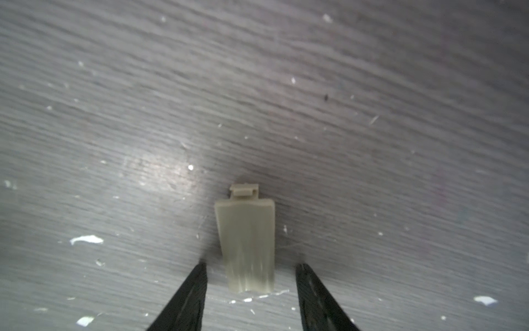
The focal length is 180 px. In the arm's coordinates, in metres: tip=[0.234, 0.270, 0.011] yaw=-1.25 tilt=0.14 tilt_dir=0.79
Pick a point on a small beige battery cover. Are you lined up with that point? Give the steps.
Small beige battery cover: at (248, 264)
Going straight down, the gripper lands at: (250, 273)
Error right in the picture ≈ 0.000 m
Error up in the picture ≈ 0.012 m
Picture right, in the arm's axes = (cos(yaw), sin(yaw)) = (cos(-1.25), sin(-1.25)) = (0.315, -0.949)
Picture up, in the arm's axes = (-sin(yaw), cos(yaw)) = (0.949, 0.315)
Move = error right · picture right + error up · picture up = 0.000 · (0.315, -0.949) + 0.012 · (0.949, 0.315) = (0.011, 0.004) m
Target = tip + move = (0.234, 0.270) + (0.011, 0.004) = (0.245, 0.274) m
Length of the move = √(0.011² + 0.004²) = 0.012 m
Lined up (within 0.02 m)? 0.012 < 0.02, so yes
